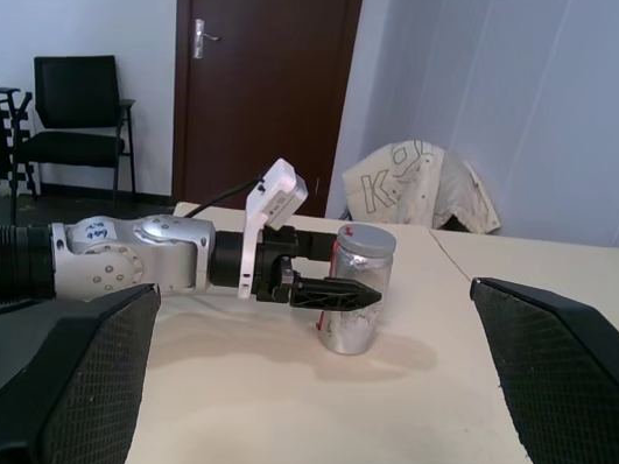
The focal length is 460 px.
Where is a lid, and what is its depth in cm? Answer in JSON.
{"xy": [366, 240], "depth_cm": 37.8}
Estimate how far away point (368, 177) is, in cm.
155.1
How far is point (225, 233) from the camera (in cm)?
37.2
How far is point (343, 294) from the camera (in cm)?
36.9
